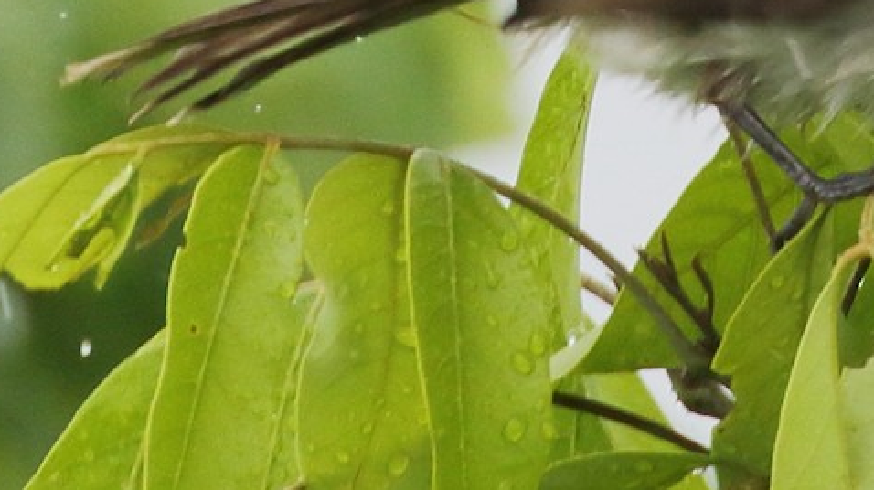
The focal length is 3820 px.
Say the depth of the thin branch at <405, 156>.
Around 61.8 cm
